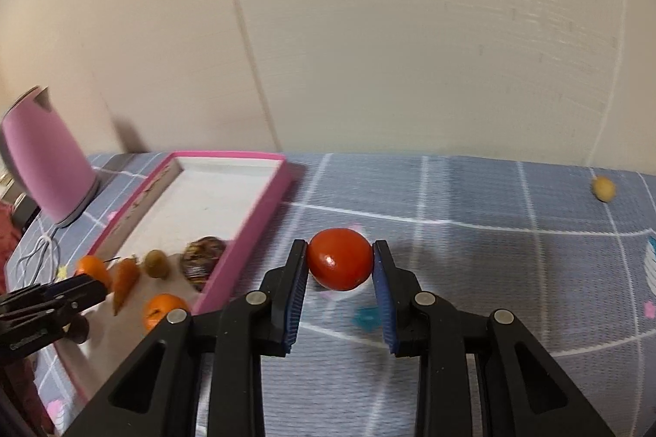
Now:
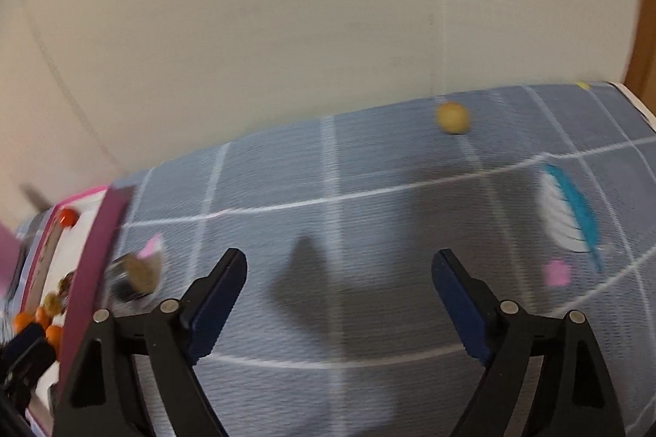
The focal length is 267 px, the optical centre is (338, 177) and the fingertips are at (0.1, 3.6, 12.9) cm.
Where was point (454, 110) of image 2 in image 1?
[608, 184]
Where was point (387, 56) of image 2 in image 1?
[568, 126]
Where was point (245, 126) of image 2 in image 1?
[444, 146]
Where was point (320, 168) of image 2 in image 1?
[519, 204]
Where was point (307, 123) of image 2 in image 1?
[499, 161]
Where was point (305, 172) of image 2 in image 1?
[509, 204]
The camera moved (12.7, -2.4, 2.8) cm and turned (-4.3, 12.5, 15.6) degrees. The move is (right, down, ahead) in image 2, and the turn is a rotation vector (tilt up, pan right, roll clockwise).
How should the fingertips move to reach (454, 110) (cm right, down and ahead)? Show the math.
Same point in image 1: (608, 184)
Lens distortion: too large to triangulate
Depth ≈ 18.3 cm
Right of the camera ≈ 8.7 cm
Down from the camera ≈ -5.0 cm
Offset = (right, down, depth) - fingertips = (8.7, -5.0, 18.3) - (0.1, 3.6, 12.9) = (8.6, -8.6, 5.4) cm
Would closing now pinch that exact spot? no
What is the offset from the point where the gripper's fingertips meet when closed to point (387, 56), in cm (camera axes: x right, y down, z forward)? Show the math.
Same point in image 1: (568, 126)
Lens distortion: too large to triangulate
Depth ≈ 20.7 cm
Right of the camera ≈ 4.2 cm
Down from the camera ≈ -10.3 cm
Offset = (right, down, depth) - fingertips = (4.2, -10.3, 20.7) - (0.1, 3.6, 12.9) = (4.1, -13.9, 7.8) cm
Would closing now pinch that exact spot? no
